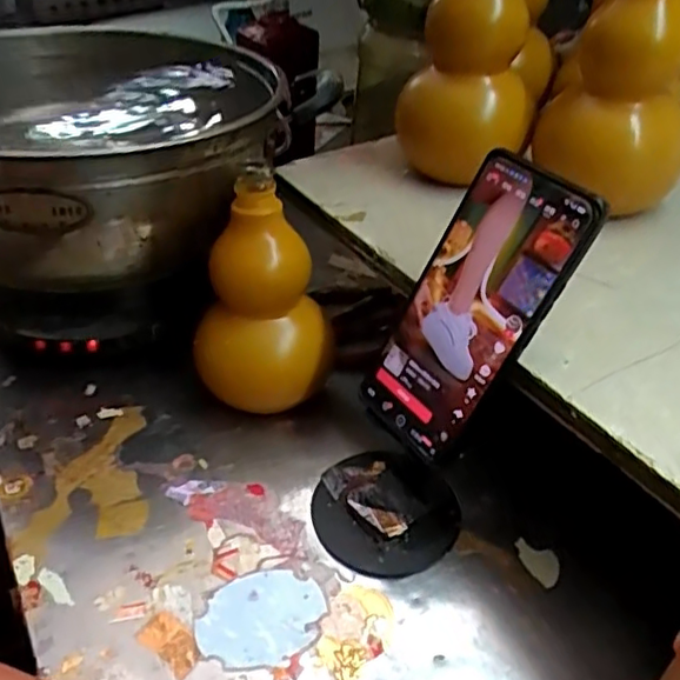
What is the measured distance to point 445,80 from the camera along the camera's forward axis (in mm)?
500

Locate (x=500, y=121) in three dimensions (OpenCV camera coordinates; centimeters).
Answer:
(11.7, -15.9, 50.8)

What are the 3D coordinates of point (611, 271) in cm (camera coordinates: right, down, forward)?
(17.0, -4.3, 43.8)

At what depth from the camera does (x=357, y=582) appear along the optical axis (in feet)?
1.325

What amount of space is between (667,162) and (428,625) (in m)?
0.336

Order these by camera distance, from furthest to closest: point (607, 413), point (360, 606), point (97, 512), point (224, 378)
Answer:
1. point (224, 378)
2. point (97, 512)
3. point (360, 606)
4. point (607, 413)

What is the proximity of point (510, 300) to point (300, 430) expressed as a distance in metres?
0.199

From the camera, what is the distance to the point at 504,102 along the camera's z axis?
0.499 meters

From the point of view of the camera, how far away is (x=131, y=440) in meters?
0.487

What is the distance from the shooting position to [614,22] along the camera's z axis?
42.3 cm

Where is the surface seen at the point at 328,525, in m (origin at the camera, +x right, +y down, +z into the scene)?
(-0.007, 0.115, 0.433)

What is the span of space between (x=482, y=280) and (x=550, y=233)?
0.142 feet

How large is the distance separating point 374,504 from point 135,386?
0.701ft

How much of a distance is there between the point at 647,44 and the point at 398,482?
31.3cm

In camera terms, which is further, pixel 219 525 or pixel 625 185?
pixel 625 185

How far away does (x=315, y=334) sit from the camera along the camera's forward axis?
0.527m

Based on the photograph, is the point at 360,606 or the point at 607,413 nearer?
the point at 607,413

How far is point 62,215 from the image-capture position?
1.376 ft

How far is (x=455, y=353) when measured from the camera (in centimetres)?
37.6

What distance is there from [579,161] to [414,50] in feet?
0.911

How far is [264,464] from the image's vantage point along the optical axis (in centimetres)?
47.0

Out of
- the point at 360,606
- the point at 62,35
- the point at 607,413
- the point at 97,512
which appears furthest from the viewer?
the point at 62,35

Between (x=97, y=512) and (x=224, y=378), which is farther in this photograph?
(x=224, y=378)
